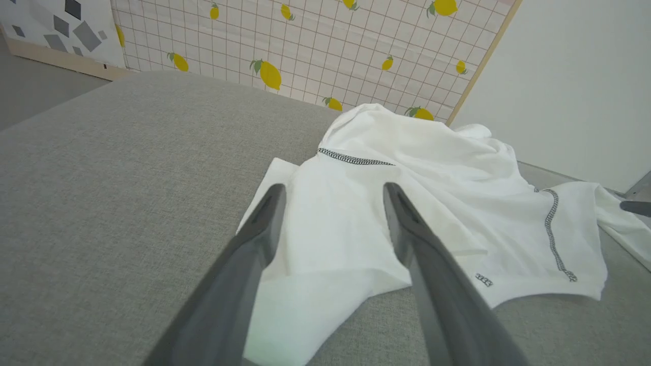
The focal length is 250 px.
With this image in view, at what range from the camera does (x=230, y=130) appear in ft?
0.972

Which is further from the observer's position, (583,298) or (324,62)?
(324,62)

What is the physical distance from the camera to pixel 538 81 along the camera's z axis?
0.958 metres

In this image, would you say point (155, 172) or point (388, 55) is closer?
point (155, 172)

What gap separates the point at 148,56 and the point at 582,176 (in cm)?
204.4

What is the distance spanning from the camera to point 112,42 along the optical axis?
89.9 cm

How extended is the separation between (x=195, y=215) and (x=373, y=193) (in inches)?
6.36

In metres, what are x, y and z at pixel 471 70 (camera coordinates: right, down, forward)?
(0.491, -0.350, 0.812)

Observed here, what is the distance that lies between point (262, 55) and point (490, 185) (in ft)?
2.716

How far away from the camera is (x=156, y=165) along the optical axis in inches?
9.03

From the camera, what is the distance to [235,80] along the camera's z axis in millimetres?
933

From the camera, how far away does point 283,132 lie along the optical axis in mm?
318

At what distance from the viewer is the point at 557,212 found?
28.1 centimetres

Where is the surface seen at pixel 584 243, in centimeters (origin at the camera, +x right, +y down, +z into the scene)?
(29.0, 7.6, 26.1)

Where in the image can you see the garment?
(432,162)

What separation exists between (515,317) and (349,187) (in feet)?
0.572

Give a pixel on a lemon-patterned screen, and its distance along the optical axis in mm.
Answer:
[305,40], 821 mm

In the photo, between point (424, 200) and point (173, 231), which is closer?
point (173, 231)

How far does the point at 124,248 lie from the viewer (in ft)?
0.549
